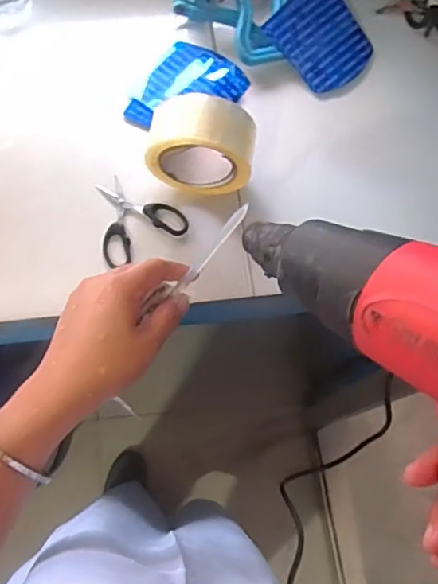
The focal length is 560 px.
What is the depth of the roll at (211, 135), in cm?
56.8
